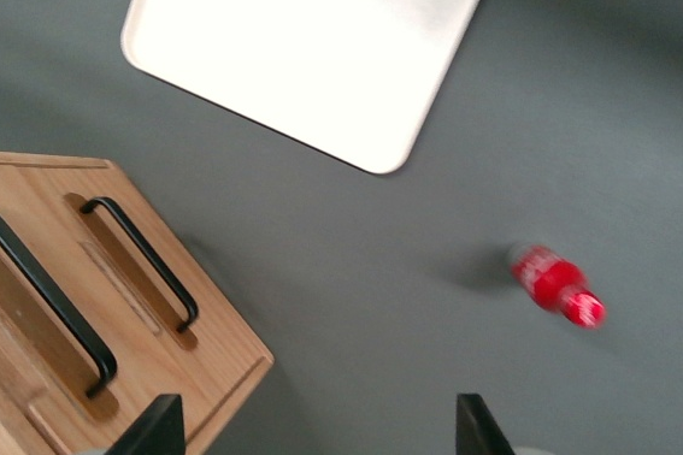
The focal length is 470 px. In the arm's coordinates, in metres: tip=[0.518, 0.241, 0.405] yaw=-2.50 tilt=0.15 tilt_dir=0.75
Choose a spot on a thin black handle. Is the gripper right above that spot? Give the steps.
Thin black handle: at (7, 240)
Spot straight below the gripper: (389, 236)
Error right in the image: about -0.261 m
Error up in the image: about 0.034 m
Image right, in the arm's axes = (cos(yaw), sin(yaw)) = (cos(-2.50), sin(-2.50)) = (-0.801, -0.598)
Image up, in the arm's axes = (-sin(yaw), cos(yaw)) = (0.598, -0.801)
Move = error right * image right + error up * image up = -0.261 * (-0.801, -0.598) + 0.034 * (0.598, -0.801) = (0.229, 0.129) m
Target = tip + move = (0.518, 0.241) + (0.229, 0.129) = (0.747, 0.370) m
Distance to move = sqrt(0.229^2 + 0.129^2) = 0.263 m
Lined up (within 0.02 m)? 0.263 >= 0.02, so no
